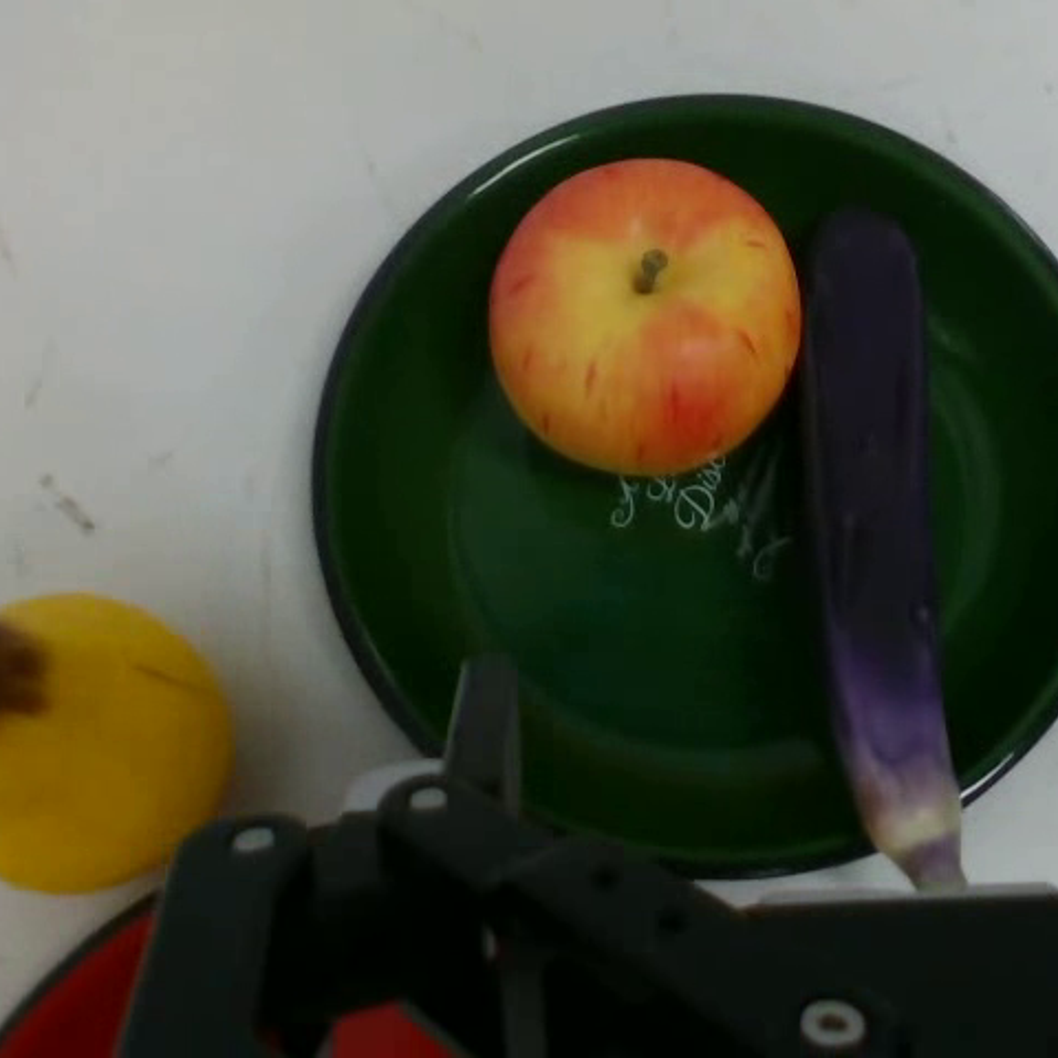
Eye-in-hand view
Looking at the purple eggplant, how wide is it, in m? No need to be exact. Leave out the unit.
0.03
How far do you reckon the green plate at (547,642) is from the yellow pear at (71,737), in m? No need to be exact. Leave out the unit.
0.13
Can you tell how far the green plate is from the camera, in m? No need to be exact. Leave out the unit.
0.38
